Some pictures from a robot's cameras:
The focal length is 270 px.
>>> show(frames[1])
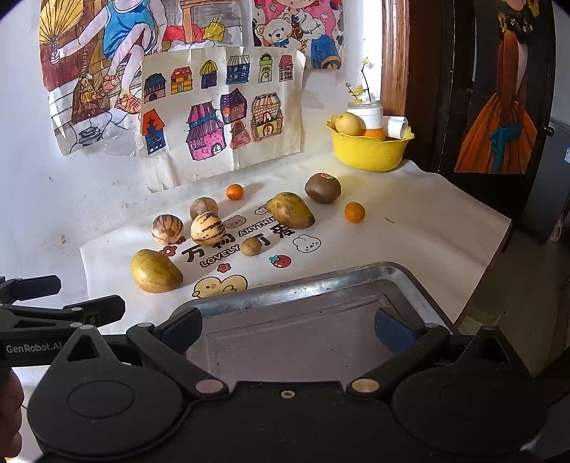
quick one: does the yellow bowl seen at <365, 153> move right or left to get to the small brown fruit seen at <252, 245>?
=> Left
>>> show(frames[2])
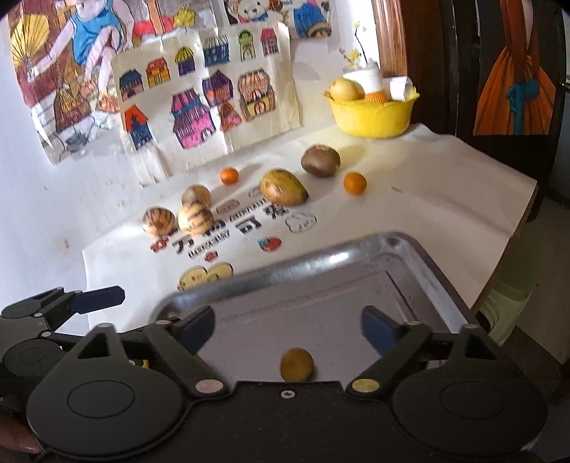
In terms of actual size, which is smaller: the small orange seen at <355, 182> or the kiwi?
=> The small orange
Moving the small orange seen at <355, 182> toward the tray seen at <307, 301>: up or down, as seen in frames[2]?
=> Down
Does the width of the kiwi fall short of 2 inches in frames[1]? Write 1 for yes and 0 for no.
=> 0
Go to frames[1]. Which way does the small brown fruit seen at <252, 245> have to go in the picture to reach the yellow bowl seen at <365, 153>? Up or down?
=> Up
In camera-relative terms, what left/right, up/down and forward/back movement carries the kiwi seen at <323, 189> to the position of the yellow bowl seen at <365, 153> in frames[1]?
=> 4.1 inches to the right, 3.8 inches up, 2.7 inches forward
